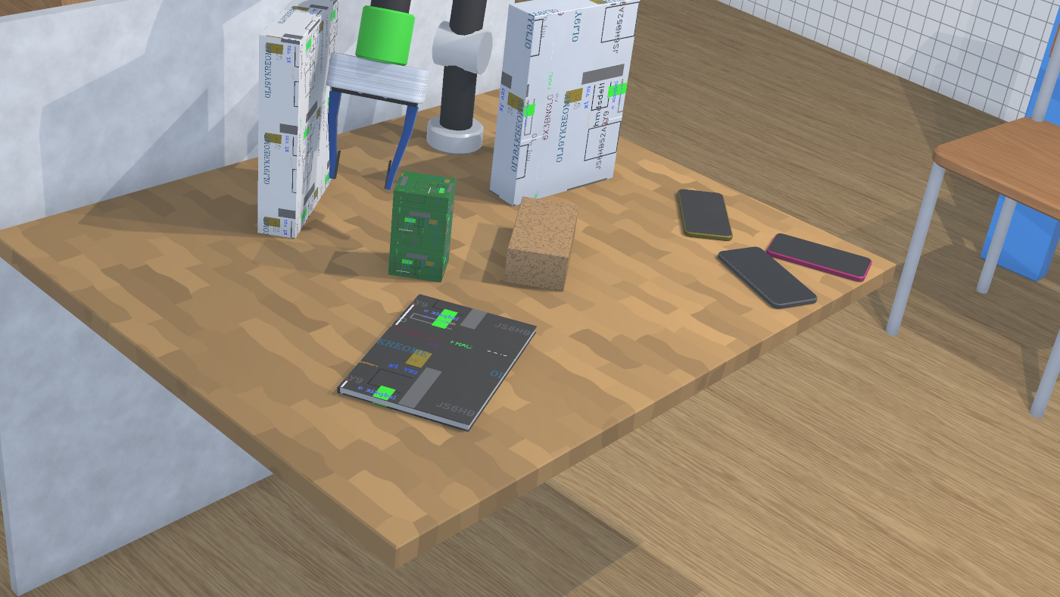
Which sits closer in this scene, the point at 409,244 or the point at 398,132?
the point at 409,244

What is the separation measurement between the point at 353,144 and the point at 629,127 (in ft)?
6.460

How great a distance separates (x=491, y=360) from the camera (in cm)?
161.1

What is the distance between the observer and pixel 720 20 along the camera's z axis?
497.4cm

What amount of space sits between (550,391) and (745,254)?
0.478 metres

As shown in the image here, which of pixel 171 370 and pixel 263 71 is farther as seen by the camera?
pixel 263 71

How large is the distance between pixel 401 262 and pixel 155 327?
13.10 inches

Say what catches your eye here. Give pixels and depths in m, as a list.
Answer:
- phone [819,257]: 1.945 m
- box [294,114]: 1.745 m

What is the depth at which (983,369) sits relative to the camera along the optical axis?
3005mm

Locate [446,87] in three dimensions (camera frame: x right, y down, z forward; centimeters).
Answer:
(-13.1, -33.1, 210.1)

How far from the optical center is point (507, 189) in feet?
6.548

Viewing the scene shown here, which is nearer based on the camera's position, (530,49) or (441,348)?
(441,348)

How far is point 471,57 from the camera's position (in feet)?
6.729

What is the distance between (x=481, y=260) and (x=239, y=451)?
0.724 metres

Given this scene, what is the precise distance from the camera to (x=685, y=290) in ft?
6.012

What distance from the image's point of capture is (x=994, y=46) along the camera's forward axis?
4347mm

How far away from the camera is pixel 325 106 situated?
6.208ft

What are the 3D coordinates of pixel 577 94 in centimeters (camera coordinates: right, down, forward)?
(7.0, -30.1, 197.8)
